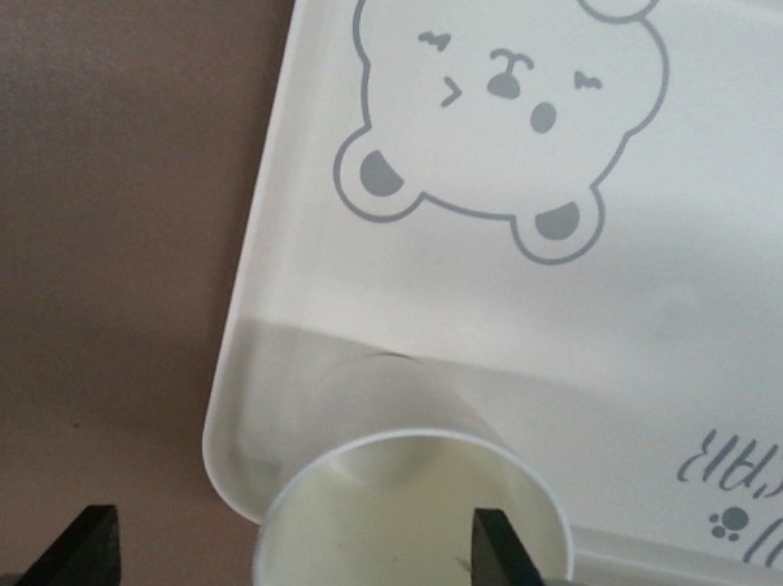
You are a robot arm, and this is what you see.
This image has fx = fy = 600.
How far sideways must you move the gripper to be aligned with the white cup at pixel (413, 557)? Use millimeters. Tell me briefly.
36 millimeters right, roughly.
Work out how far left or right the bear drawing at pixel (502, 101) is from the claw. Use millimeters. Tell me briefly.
Around 65 millimeters right.
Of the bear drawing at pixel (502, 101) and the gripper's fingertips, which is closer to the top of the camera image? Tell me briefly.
The bear drawing at pixel (502, 101) is nearer the top of the camera image than the gripper's fingertips.
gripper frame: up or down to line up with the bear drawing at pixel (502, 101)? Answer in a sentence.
Go up.
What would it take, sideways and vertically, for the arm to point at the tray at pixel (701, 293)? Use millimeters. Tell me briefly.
142 millimeters right and 65 millimeters up, roughly.
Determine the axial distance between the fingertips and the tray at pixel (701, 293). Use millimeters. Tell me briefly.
Still 54 millimeters.
